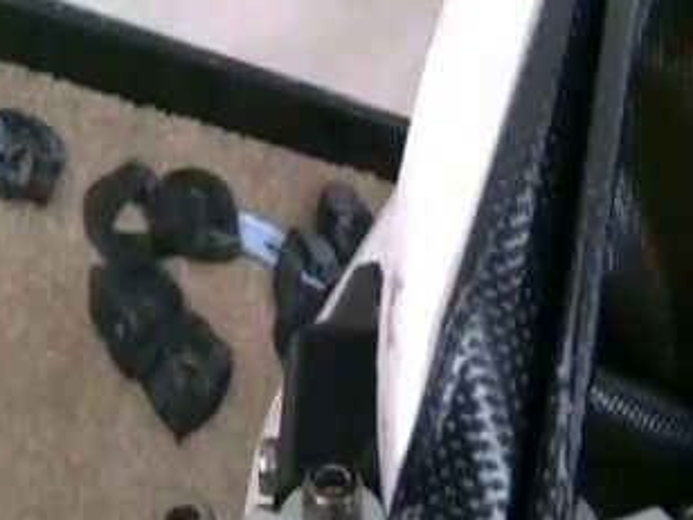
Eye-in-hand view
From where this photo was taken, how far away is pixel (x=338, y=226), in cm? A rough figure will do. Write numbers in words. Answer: fifty-seven centimetres
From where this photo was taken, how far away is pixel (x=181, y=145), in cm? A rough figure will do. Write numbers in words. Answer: fifty-four centimetres
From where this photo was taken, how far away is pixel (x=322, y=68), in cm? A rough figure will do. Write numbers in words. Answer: fifty-three centimetres
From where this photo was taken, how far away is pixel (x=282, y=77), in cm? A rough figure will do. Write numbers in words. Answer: fifty-three centimetres
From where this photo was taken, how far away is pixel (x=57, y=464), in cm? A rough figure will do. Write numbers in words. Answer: forty-two centimetres
